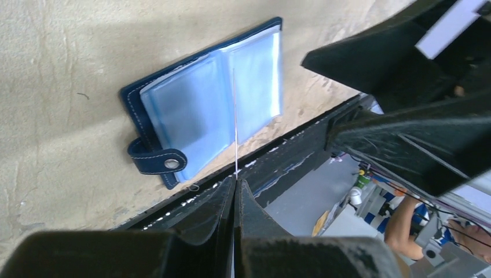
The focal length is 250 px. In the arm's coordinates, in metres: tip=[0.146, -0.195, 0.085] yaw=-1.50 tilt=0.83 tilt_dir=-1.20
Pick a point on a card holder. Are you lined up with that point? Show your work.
Card holder: at (178, 101)
Going straight down, the gripper lands at: (170, 134)
Error right in the image ≈ 0.010 m
Error up in the image ≈ 0.023 m
Image right, in the arm's axes = (cos(yaw), sin(yaw)) = (cos(-1.50), sin(-1.50)) = (0.071, -0.997)
Image up, in the arm's axes = (-sin(yaw), cos(yaw)) = (0.997, 0.071)
Move = error right · image right + error up · image up = 0.010 · (0.071, -0.997) + 0.023 · (0.997, 0.071) = (0.024, -0.008) m
Goal = tip + move = (0.146, -0.195) + (0.024, -0.008) = (0.170, -0.203) m
Distance to move = √(0.024² + (-0.008)²) = 0.025 m
Lined up (within 0.02 m)? 0.025 ≥ 0.02, so no
